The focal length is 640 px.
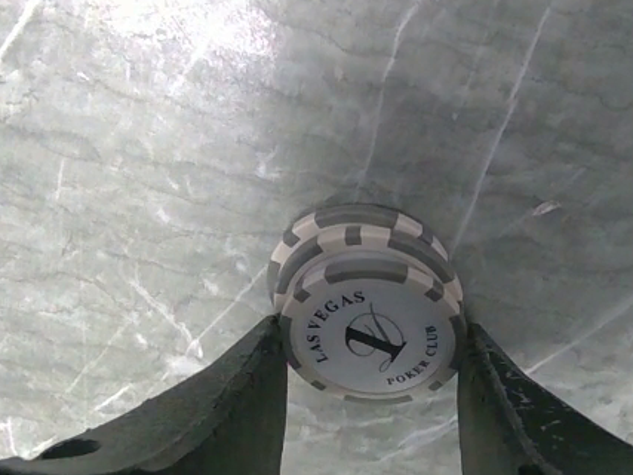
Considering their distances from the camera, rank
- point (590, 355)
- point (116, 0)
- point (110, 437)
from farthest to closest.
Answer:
point (590, 355) → point (116, 0) → point (110, 437)

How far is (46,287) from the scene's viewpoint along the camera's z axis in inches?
6.21

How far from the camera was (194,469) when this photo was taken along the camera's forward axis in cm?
7.2

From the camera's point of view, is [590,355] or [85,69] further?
[590,355]

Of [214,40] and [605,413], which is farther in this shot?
[605,413]

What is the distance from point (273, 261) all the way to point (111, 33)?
0.177 feet

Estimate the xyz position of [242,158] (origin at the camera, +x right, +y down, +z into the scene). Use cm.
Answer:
(-1.4, -1.6, 13.0)

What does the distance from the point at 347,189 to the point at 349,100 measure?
1.9 centimetres

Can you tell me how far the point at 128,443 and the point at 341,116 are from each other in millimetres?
69

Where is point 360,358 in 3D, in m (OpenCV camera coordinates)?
(0.010, 0.025, 0.132)

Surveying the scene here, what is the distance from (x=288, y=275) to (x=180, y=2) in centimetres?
5.4

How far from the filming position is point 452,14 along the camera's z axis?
108 mm

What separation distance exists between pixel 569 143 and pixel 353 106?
0.136 feet

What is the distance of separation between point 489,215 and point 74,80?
84 millimetres

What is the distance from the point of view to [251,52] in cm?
11.8

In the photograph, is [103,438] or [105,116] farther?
[105,116]

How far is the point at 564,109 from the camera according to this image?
4.46 inches

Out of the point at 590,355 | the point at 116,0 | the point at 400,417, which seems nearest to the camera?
the point at 116,0

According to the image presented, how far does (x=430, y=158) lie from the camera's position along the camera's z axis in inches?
4.86

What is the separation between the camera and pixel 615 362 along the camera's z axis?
14.5cm

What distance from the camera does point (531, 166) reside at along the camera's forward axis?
12.1 cm

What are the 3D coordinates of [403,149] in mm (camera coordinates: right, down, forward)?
(17, -17, 123)

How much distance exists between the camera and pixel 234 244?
0.142 m
